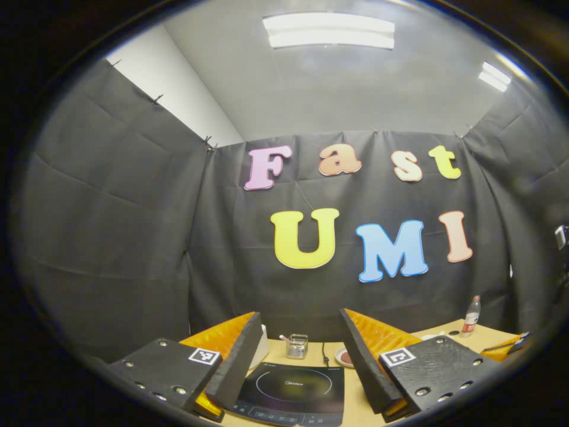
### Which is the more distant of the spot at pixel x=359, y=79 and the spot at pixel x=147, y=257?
the spot at pixel x=359, y=79

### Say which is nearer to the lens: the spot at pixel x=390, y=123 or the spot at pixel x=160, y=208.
the spot at pixel x=160, y=208

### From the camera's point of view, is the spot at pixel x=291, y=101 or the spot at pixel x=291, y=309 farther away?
the spot at pixel x=291, y=101

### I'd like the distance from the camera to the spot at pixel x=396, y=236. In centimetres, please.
approx. 84.1 cm

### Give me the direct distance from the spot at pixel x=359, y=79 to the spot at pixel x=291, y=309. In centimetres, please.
approx. 288.6 cm

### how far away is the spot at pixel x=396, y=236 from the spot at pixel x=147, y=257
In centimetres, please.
approx. 127.8 cm

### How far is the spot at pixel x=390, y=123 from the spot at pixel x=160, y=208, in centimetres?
approx. 316.8 cm

